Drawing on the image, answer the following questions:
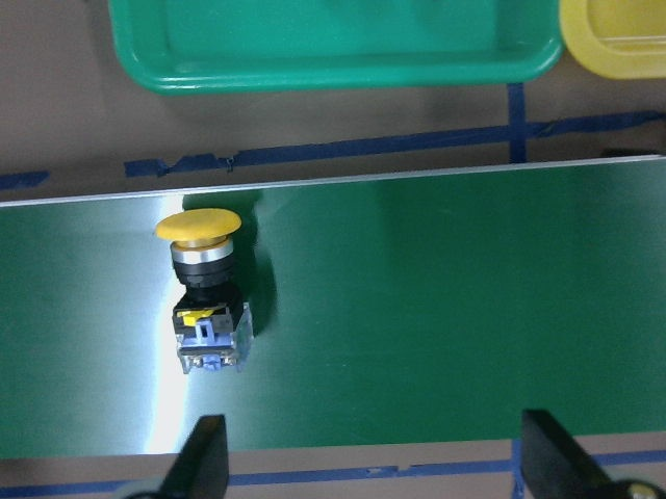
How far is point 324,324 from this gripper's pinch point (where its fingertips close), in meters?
0.103

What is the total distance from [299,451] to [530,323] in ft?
0.660

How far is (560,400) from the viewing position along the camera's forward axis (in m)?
0.263

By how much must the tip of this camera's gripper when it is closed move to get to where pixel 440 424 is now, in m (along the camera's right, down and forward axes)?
(0.047, 0.040, 0.109)

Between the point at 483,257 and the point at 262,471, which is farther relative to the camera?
the point at 262,471

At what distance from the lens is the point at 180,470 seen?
11.4 centimetres

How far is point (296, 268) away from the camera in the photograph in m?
0.253

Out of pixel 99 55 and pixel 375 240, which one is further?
pixel 99 55

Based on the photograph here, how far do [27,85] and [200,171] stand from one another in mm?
120

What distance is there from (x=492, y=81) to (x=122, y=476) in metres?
0.383

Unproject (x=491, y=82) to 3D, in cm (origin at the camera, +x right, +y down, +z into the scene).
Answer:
(8.7, -9.3, 26.9)

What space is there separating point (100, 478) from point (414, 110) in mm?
359

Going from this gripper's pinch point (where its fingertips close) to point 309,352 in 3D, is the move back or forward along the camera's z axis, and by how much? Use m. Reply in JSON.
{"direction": "forward", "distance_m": 0.104}

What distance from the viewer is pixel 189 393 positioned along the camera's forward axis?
271mm

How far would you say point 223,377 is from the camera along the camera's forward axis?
0.269 meters

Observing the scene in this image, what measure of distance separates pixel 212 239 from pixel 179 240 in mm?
15

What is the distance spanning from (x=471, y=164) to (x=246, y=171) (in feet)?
0.468

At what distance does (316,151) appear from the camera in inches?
11.99

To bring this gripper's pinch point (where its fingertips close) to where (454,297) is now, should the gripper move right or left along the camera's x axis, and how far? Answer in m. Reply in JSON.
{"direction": "right", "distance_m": 0.050}

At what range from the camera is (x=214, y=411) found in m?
0.273

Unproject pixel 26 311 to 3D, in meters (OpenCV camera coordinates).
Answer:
(-0.167, 0.033, 0.262)

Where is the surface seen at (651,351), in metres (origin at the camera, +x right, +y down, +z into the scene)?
(0.168, 0.054, 0.255)

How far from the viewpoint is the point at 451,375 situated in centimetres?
26.3

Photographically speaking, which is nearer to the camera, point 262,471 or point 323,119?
point 323,119

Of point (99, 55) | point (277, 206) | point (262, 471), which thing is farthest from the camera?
point (262, 471)

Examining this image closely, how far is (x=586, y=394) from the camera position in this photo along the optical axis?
26.2 cm

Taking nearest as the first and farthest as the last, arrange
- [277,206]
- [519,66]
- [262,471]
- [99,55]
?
[277,206] < [519,66] < [99,55] < [262,471]
